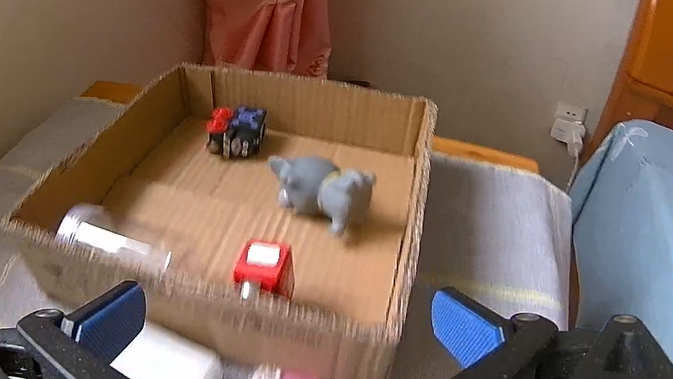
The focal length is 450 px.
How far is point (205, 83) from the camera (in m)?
0.430
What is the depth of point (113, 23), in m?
0.631
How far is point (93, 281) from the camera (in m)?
0.247
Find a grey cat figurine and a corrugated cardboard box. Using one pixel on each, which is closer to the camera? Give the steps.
Grey cat figurine: pixel (313, 182), depth ≈ 32.2 cm
Corrugated cardboard box: pixel (150, 169), depth ≈ 39.0 cm
Comparison: 32.2 < 39.0
Closer: grey cat figurine
